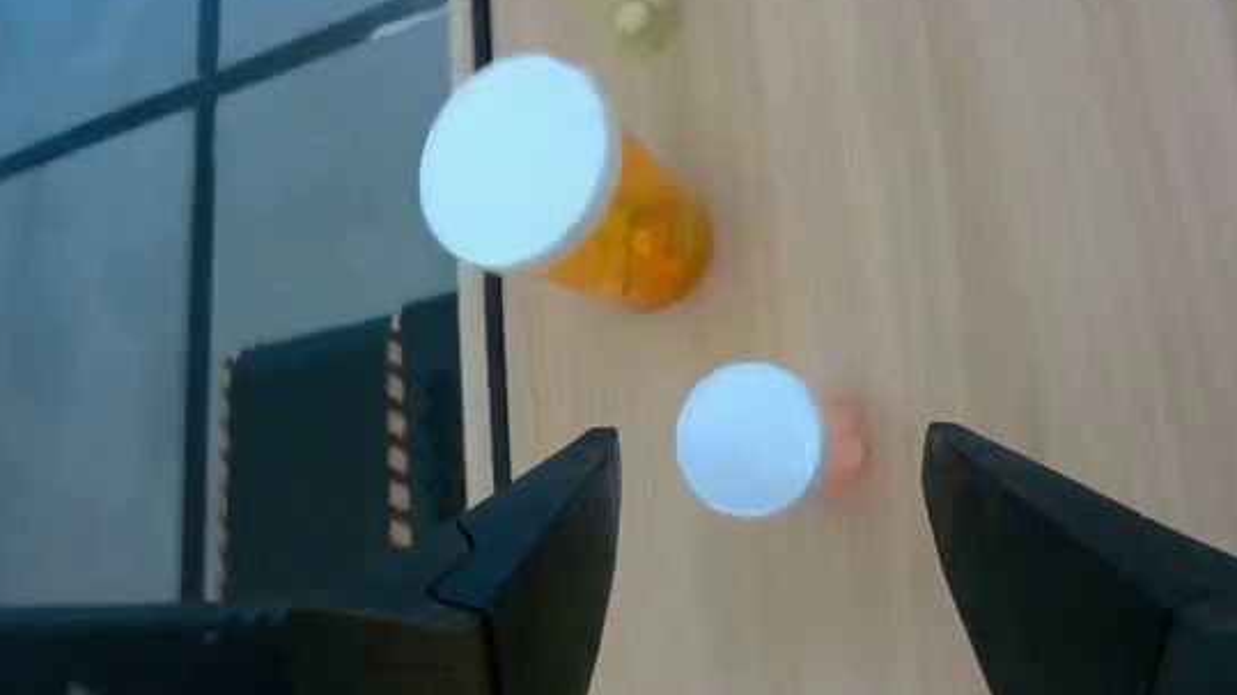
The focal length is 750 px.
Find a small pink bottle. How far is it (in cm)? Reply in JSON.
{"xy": [751, 443], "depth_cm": 12.8}
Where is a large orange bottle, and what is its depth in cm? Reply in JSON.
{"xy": [627, 251], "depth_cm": 16.8}
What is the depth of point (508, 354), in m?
0.215
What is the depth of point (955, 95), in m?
0.182
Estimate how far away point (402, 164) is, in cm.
141.8
